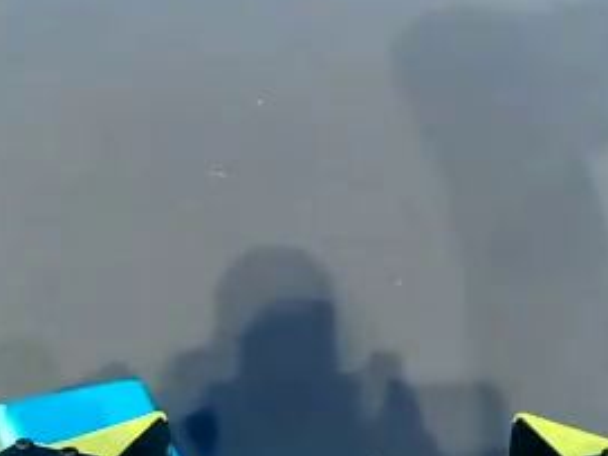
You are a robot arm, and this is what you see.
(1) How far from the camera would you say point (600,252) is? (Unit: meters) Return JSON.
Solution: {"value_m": 0.289}
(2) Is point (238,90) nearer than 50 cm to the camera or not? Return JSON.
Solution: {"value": true}
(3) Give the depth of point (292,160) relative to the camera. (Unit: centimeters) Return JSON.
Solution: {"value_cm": 30.1}
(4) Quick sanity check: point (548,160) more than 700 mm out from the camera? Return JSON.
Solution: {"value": false}
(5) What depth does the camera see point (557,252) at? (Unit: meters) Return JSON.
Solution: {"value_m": 0.289}
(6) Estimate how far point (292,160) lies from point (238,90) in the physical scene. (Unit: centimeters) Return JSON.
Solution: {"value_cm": 6.4}
